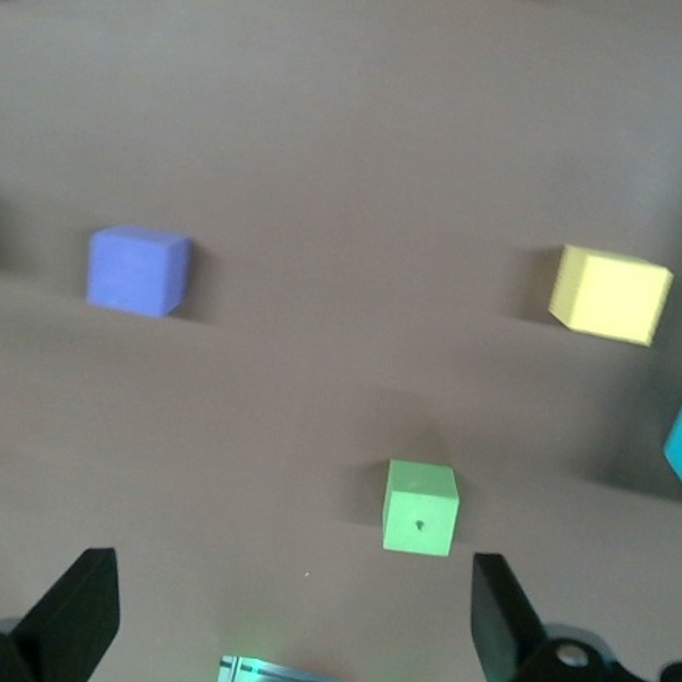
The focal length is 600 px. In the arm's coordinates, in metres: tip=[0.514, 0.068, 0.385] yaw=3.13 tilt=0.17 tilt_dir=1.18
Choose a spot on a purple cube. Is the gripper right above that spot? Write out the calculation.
Purple cube: pixel (137, 270)
Spot straight below the gripper: (350, 296)
Gap right in the picture ≈ -0.167 m
Gap up in the picture ≈ 0.034 m
Picture right, in the arm's axes = (cos(yaw), sin(yaw)) = (cos(3.13), sin(3.13)) = (-1.000, 0.012)
Picture up, in the arm's axes = (-sin(yaw), cos(yaw)) = (-0.012, -1.000)
Move = gap right × picture right + gap up × picture up = -0.167 × (-1.000, 0.012) + 0.034 × (-0.012, -1.000) = (0.167, -0.036) m
Goal = tip + move = (0.514, 0.068) + (0.167, -0.036) = (0.681, 0.032) m
Length of the move = √(0.167² + (-0.036)²) = 0.171 m
Lined up (within 0.02 m)? 0.171 ≥ 0.02, so no
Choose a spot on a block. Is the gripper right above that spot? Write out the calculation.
Block: pixel (421, 492)
Spot straight below the gripper: (350, 296)
Gap right in the picture ≈ 0.064 m
Gap up in the picture ≈ -0.170 m
Picture right, in the arm's axes = (cos(yaw), sin(yaw)) = (cos(3.13), sin(3.13)) = (-1.000, 0.012)
Picture up, in the arm's axes = (-sin(yaw), cos(yaw)) = (-0.012, -1.000)
Move = gap right × picture right + gap up × picture up = 0.064 × (-1.000, 0.012) + (-0.170) × (-0.012, -1.000) = (-0.062, 0.171) m
Goal = tip + move = (0.514, 0.068) + (-0.062, 0.171) = (0.452, 0.239) m
Length of the move = √((-0.062)² + 0.171²) = 0.182 m
Lined up (within 0.02 m)? 0.182 ≥ 0.02, so no
